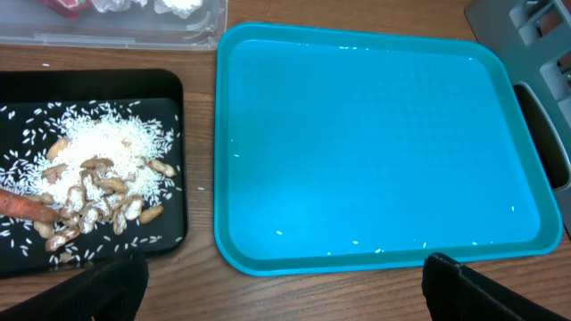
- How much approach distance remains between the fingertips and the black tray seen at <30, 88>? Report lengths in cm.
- 21.5 cm
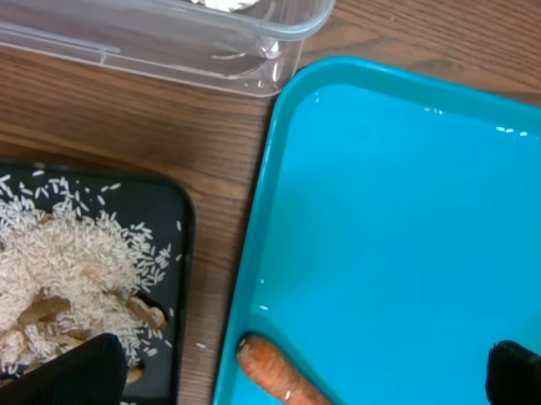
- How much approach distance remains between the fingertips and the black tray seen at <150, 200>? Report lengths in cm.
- 16.6 cm
